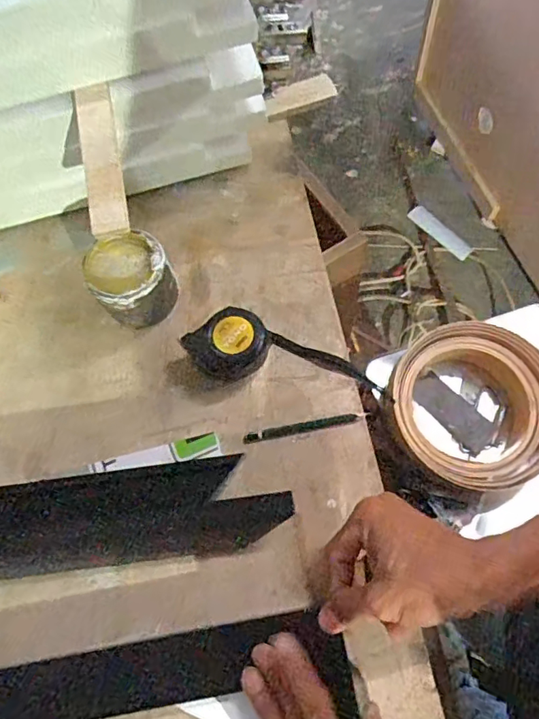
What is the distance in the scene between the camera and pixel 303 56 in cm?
164.4

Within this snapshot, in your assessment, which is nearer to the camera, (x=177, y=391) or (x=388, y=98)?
(x=177, y=391)

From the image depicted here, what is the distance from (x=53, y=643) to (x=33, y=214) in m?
0.394

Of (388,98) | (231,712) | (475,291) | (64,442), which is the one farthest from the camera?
(388,98)

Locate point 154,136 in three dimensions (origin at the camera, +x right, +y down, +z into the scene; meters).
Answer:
(-0.107, -0.206, 0.500)

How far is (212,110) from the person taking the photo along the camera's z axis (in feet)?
1.622

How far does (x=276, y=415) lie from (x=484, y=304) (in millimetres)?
1045

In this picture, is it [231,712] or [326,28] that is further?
[326,28]

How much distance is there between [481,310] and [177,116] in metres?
1.057

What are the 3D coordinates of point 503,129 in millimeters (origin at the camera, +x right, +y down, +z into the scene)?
(545, -537, 1259)

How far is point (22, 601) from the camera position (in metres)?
0.433

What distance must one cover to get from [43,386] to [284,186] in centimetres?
30.6

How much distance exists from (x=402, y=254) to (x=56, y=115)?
1.106 meters

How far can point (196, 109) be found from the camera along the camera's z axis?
48.8 cm

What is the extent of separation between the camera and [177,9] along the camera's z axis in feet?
1.338

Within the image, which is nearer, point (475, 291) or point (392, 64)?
point (475, 291)

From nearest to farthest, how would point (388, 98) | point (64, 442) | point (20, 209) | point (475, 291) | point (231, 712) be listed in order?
point (231, 712)
point (64, 442)
point (20, 209)
point (475, 291)
point (388, 98)

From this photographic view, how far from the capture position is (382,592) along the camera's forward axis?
34.9 centimetres

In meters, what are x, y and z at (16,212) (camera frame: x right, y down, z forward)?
(-0.251, -0.147, 0.537)

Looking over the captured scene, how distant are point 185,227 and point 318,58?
1397 mm

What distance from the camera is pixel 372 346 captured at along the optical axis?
53.58 inches

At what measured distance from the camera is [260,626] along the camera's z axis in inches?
15.69

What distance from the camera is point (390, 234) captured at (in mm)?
1433
